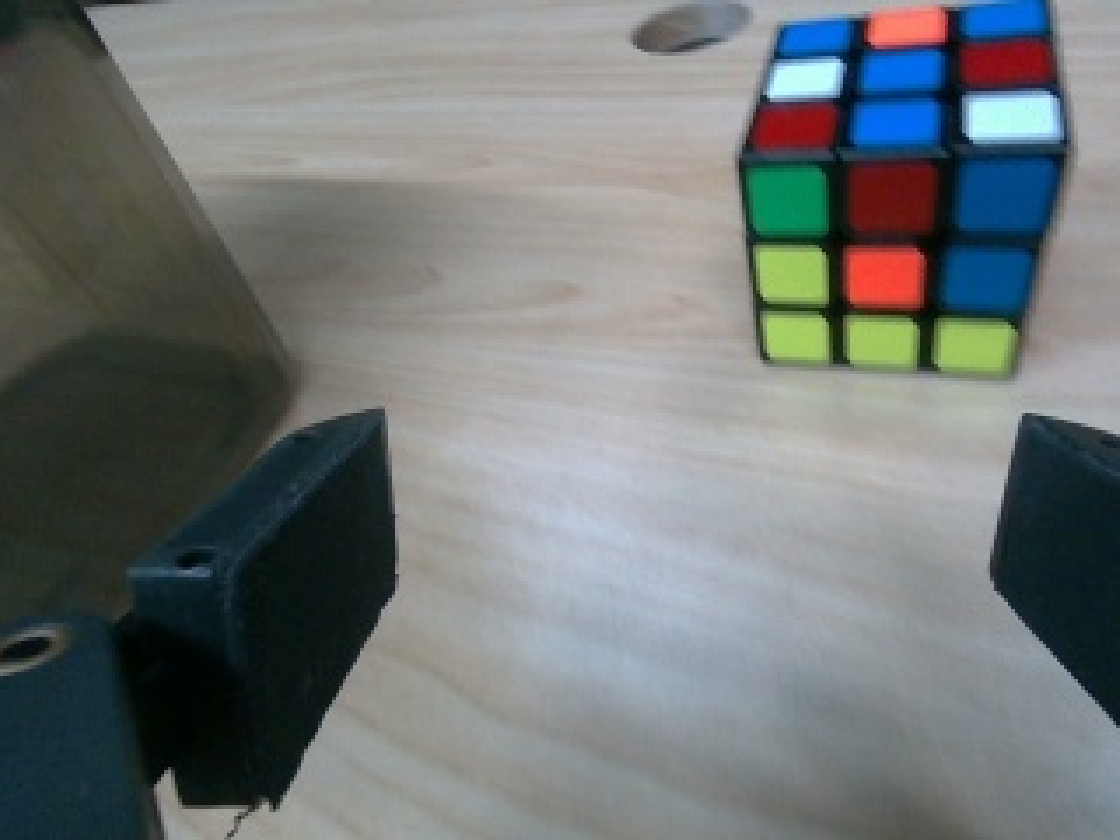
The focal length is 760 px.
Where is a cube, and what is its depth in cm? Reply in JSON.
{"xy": [901, 187], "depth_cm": 13.8}
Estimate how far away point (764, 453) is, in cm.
16.7
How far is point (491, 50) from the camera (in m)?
0.350
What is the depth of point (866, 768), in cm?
12.2
